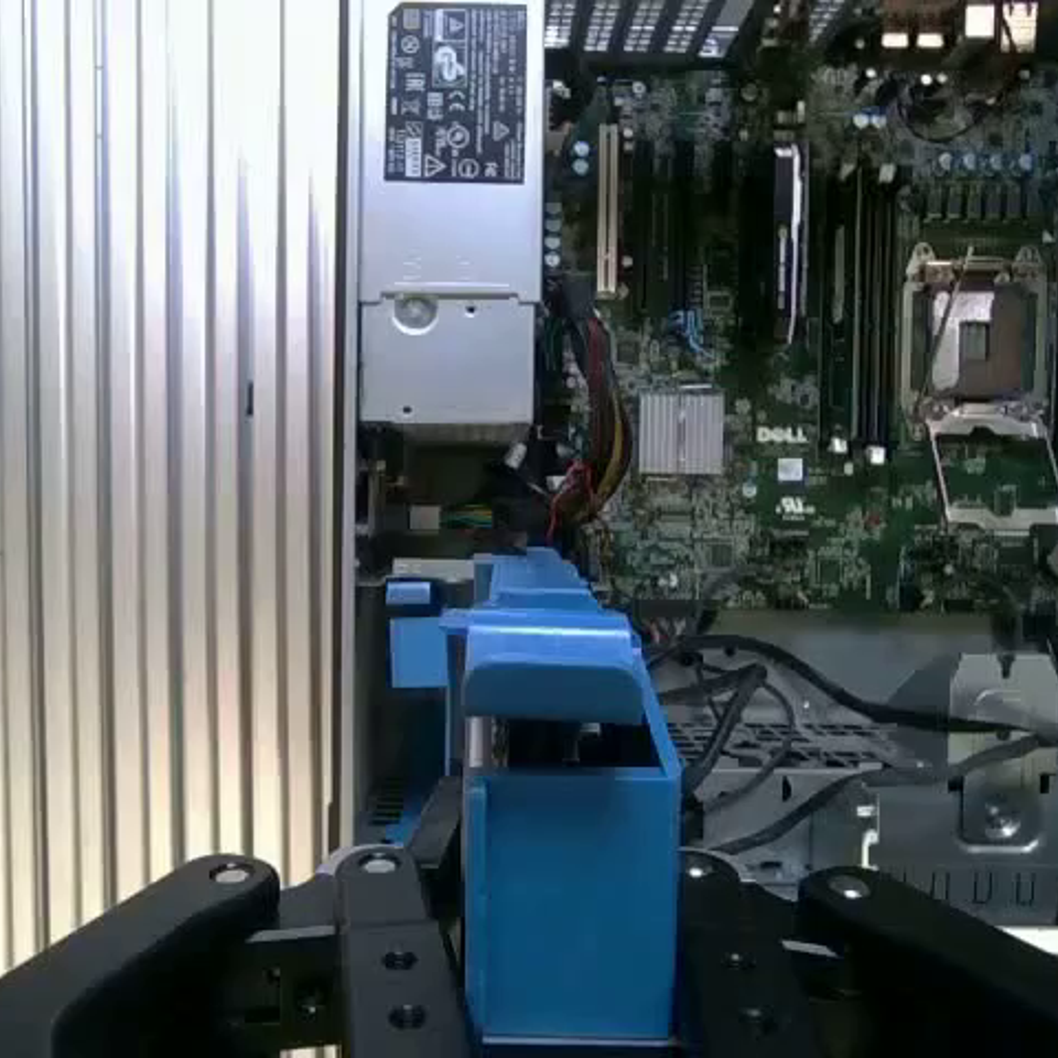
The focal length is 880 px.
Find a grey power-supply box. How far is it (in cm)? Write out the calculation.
Pixel: (452, 71)
Edges: (358, 218), (538, 222)
Size in the image = √((538 - 358)² + (222 - 218)²) = 180 px
Real size ≈ 6.4 cm
Depth = focal length · real size / size in the image = 880 · 6.4 / 180 = 31.3 cm
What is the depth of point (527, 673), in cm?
10.2
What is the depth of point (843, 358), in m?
0.435
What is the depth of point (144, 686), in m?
0.480
